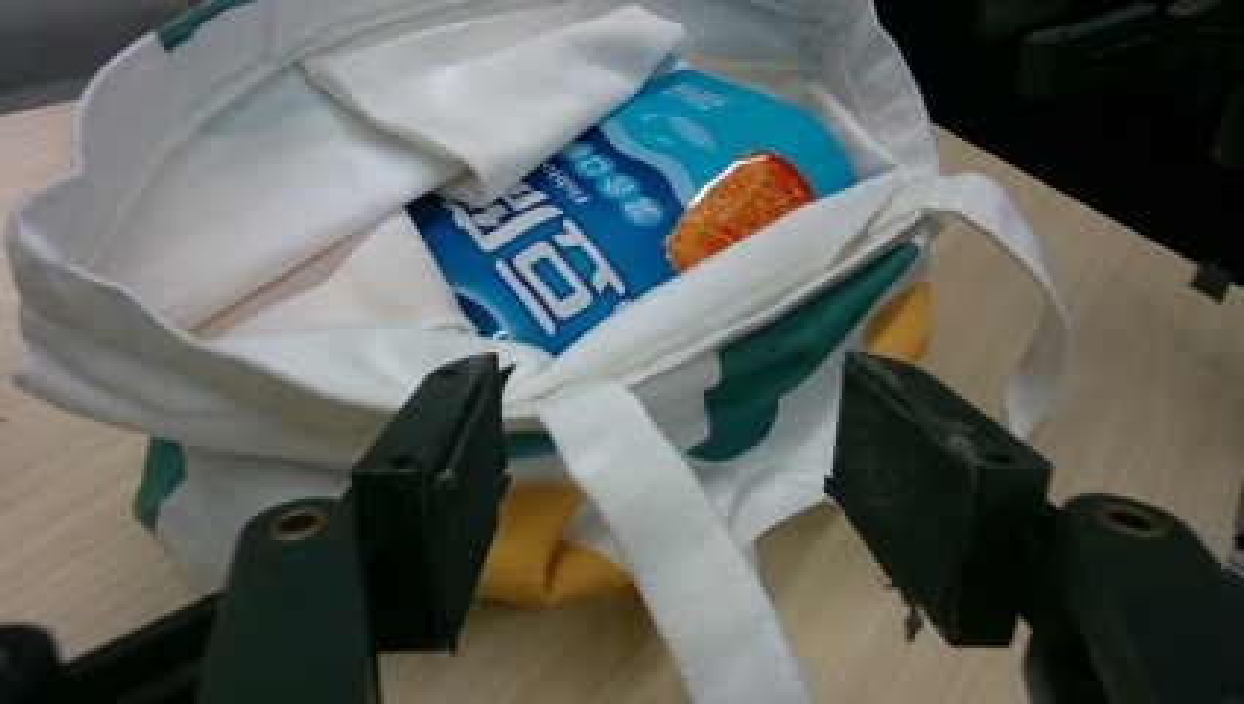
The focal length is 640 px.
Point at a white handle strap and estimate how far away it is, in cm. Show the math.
Pixel: (661, 541)
Opposite edges: (631, 577), (722, 523)
Size in pixels = √((722 - 631)² + (577 - 523)²) = 106 px
Actual size ≈ 2.2 cm
Depth = focal length × actual size / size in pixels = 640 × 2.2 / 106 = 13.3 cm
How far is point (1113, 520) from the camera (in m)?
0.065
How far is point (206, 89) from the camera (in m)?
0.203
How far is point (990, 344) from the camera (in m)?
0.366
